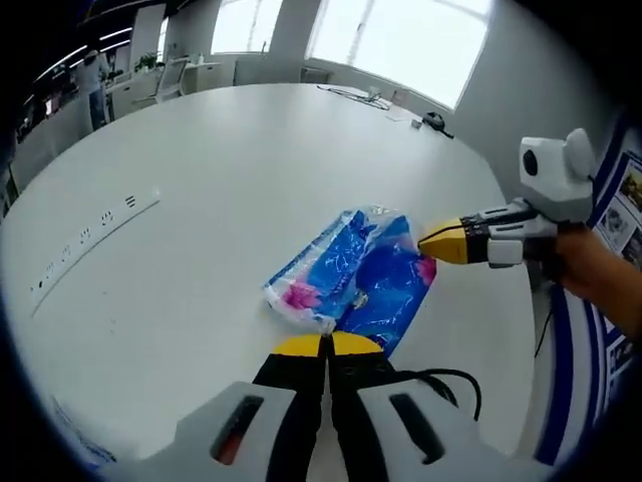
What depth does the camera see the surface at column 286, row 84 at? From the viewpoint of this photo, the surface at column 286, row 84 is 859 millimeters away.
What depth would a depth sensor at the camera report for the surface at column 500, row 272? From the lens, the surface at column 500, row 272 is about 274 millimeters away.
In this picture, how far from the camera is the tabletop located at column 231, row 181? The tabletop located at column 231, row 181 appears at a camera distance of 249 millimeters.
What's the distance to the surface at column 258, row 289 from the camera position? The surface at column 258, row 289 is at a depth of 167 millimeters.
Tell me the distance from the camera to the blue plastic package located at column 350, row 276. The blue plastic package located at column 350, row 276 is at a depth of 153 millimeters.
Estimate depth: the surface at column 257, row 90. Along the camera's viewing axis, the surface at column 257, row 90 is 648 millimeters out.
